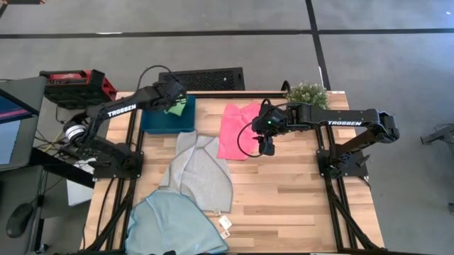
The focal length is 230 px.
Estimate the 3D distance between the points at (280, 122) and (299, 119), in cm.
5.8
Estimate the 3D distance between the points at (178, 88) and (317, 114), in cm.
48.4
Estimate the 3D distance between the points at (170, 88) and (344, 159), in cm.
71.9
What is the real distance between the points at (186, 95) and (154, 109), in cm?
16.6
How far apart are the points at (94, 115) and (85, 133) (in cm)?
6.0
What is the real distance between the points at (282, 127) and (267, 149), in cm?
10.3
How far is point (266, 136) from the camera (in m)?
0.825
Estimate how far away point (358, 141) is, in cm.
78.6
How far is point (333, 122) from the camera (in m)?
0.669
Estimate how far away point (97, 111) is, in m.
0.670
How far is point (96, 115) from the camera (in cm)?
66.3
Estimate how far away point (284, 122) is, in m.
0.702
